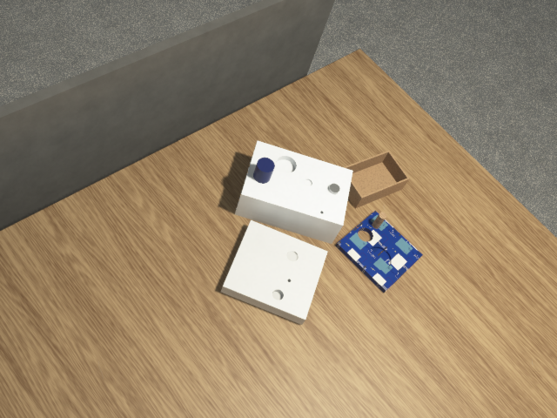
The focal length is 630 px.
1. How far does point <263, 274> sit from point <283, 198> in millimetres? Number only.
137
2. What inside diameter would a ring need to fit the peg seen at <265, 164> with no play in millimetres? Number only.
31
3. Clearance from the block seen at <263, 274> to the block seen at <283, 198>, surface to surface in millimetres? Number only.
16
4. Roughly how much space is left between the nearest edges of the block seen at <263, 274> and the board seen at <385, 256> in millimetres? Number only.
34
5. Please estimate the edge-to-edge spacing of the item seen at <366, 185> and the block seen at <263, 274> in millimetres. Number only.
129
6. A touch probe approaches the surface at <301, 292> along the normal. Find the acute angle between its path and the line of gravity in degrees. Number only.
0
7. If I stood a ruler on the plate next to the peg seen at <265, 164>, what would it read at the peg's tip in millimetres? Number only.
34
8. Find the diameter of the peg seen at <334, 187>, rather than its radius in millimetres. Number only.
19
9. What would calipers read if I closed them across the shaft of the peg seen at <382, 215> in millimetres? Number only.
14
